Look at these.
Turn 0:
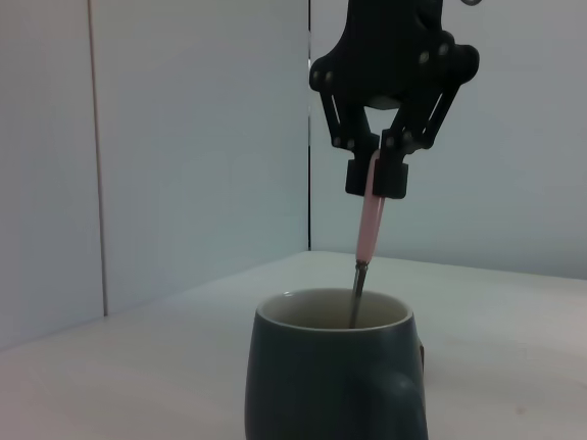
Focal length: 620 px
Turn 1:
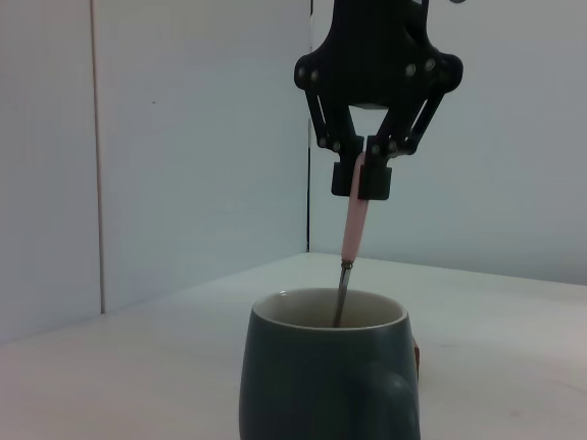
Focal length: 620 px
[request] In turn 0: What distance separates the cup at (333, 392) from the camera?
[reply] About 10.5 in
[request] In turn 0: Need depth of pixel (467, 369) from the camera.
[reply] About 19.0 in
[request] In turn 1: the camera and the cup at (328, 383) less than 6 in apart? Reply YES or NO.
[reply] NO
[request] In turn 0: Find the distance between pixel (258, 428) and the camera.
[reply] About 11.4 in
